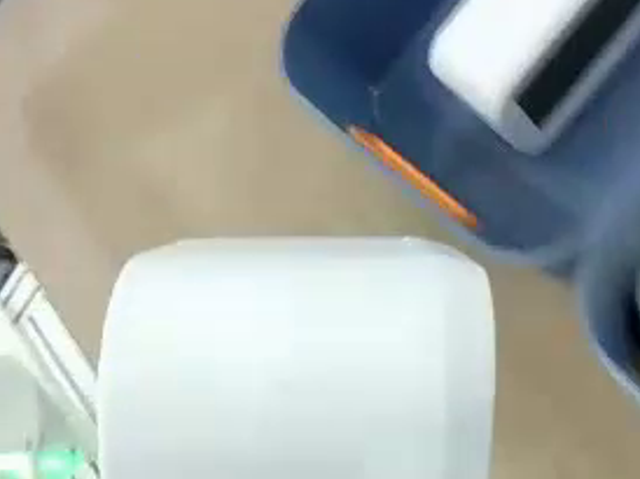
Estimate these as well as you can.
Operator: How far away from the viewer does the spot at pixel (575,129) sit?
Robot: about 42.4 centimeters
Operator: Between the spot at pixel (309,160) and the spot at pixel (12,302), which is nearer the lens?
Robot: the spot at pixel (309,160)
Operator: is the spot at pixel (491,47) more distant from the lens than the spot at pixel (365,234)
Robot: no
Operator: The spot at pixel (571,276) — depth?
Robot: about 41.0 centimeters
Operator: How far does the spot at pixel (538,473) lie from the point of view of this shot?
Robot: about 39.4 centimeters
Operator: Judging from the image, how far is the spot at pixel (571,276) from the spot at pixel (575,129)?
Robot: about 7.7 centimeters
